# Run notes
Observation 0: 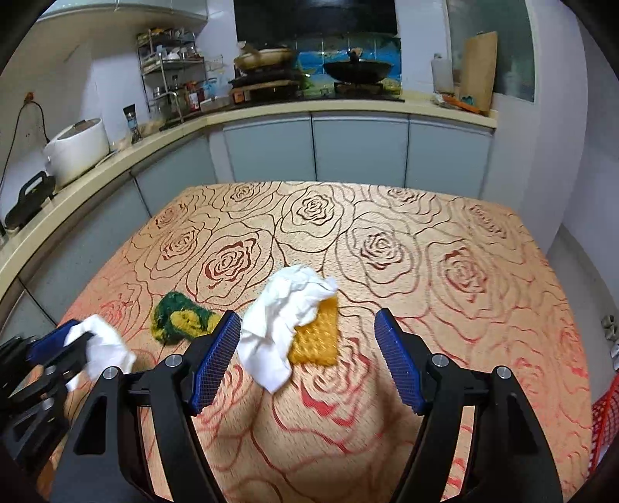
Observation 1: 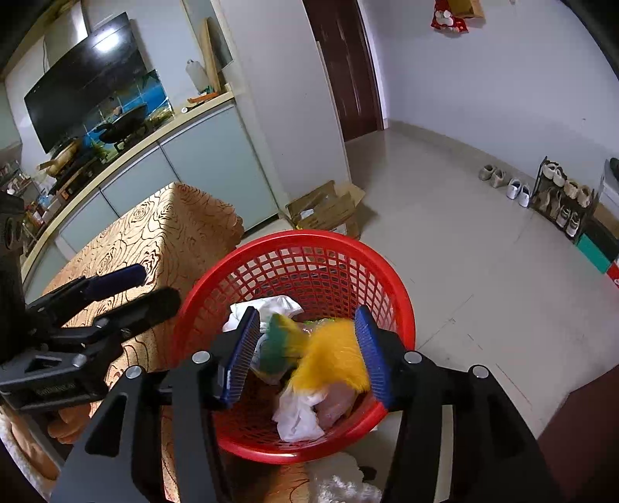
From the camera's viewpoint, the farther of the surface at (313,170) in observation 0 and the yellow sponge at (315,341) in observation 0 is the surface at (313,170) in observation 0.
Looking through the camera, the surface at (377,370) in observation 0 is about 6 inches away.
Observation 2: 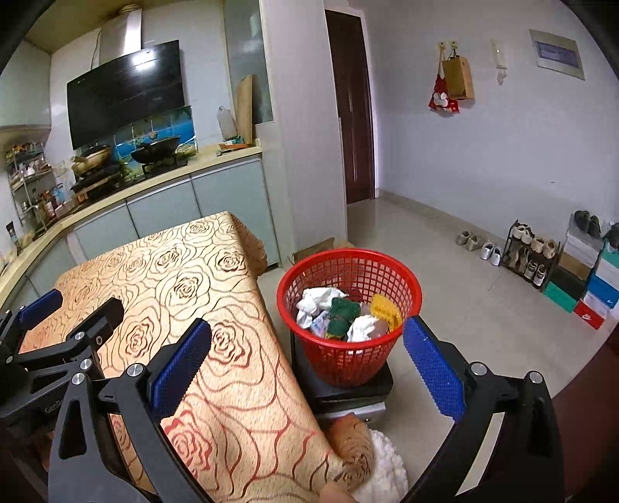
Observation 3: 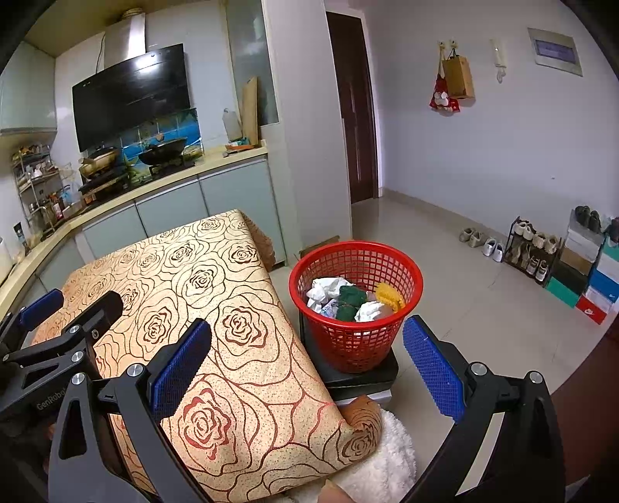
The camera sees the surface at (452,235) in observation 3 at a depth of 64 inches.
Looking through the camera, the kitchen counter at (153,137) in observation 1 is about 30 inches away.
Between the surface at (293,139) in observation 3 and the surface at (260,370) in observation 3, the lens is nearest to the surface at (260,370) in observation 3.
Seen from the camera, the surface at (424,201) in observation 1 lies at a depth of 46 inches.
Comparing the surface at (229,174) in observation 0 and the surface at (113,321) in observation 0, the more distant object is the surface at (229,174) in observation 0.
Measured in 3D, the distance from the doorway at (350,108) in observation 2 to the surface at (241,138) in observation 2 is 50 inches.
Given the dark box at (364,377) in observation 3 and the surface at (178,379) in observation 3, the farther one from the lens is the dark box at (364,377) in observation 3.
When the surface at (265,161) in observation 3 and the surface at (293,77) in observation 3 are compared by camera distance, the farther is the surface at (265,161) in observation 3.
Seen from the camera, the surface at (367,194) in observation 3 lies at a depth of 95 inches.
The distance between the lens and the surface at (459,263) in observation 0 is 9 inches.
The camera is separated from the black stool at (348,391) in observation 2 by 14 inches.
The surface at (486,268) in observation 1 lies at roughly 32 inches from the camera.
